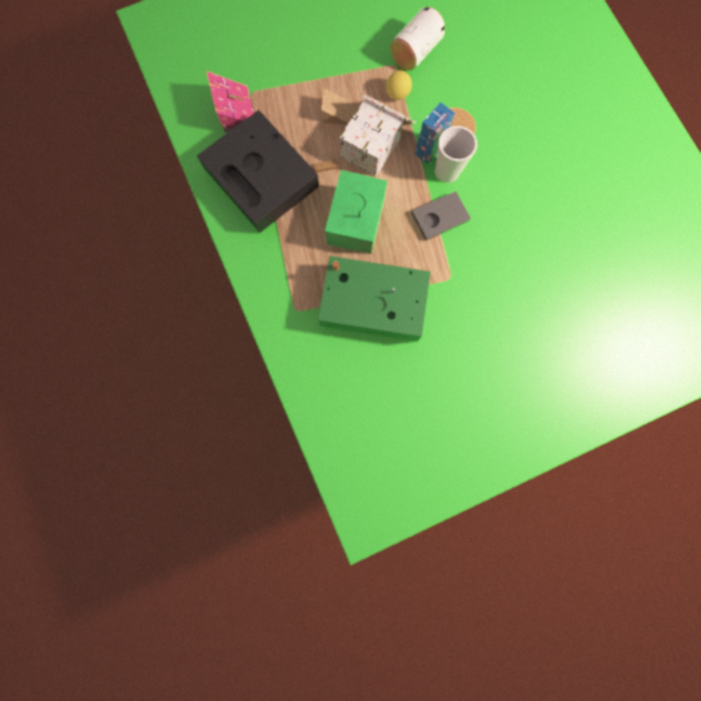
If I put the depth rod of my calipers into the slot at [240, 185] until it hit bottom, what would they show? About 20 millimetres.
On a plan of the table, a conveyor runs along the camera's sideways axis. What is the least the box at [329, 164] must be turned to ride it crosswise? About 77°.
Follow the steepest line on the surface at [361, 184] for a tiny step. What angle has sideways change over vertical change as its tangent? About 90°.
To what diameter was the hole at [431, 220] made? About 35 millimetres.
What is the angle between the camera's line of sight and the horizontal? About 81°.
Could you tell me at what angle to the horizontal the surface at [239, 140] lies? About 0°.
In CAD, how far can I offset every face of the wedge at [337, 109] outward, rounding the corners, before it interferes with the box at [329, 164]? About 91 millimetres.
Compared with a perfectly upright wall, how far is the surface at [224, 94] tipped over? About 48°.
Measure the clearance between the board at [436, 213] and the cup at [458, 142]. About 28 millimetres.
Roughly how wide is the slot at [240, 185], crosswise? About 37 millimetres.
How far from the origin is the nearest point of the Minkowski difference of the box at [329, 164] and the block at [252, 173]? About 14 millimetres.
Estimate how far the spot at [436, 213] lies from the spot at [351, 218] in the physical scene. About 193 millimetres.
